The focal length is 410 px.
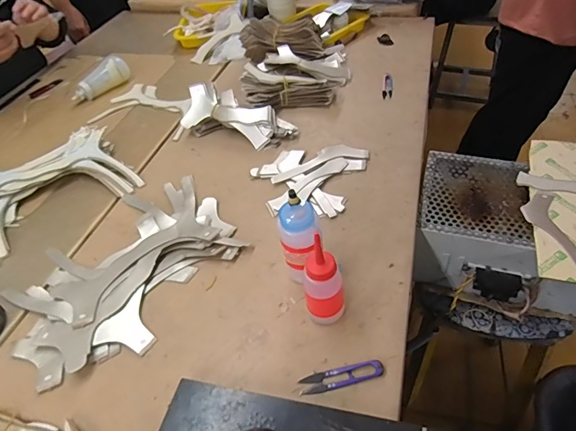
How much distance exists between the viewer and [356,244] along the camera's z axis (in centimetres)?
61.8

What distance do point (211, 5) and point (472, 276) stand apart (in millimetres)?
1072

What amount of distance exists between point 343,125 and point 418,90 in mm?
207

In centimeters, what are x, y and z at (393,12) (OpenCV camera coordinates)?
(31.2, -60.3, 114.8)

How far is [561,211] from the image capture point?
628mm

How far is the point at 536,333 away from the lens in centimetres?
66.9

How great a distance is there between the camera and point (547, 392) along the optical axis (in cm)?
80.2

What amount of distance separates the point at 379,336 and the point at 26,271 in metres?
0.541

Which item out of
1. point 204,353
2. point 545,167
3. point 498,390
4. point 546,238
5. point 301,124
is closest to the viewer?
point 204,353

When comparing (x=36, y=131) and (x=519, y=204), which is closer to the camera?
(x=519, y=204)

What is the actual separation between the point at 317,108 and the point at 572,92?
1894 mm

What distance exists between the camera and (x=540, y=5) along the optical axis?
90.4 centimetres

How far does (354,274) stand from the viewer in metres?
0.584

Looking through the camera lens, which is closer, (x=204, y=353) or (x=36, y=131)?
(x=204, y=353)

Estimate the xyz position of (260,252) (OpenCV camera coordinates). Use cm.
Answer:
(-4.1, 5.6, 63.8)

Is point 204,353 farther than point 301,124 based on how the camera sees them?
No

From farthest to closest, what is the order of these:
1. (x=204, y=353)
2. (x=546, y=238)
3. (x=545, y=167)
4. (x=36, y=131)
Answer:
(x=36, y=131), (x=545, y=167), (x=546, y=238), (x=204, y=353)

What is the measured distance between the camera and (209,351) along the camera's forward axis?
542 mm

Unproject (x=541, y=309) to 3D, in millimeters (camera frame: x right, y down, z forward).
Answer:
(444, 164, 685)

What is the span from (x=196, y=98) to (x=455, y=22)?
1537 millimetres

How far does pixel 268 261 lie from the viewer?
0.626 meters

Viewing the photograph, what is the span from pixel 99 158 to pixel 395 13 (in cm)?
91.1

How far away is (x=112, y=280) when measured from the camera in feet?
2.030
